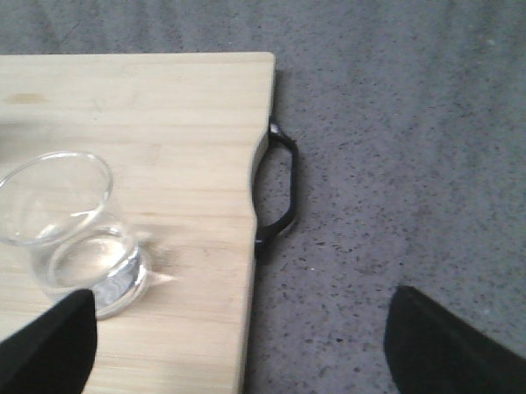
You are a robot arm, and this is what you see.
How far am I from the board located at (167, 115), measured at the fingertips, in centimeters?
=> Around 21.1 centimetres
Determine the axial distance between the fingertips and the black handle located at (294, 188). (in centimeters)
=> Around 13.9 centimetres
Should the TCP slide left or right to align with the black handle located at (294, 188)?
=> Right
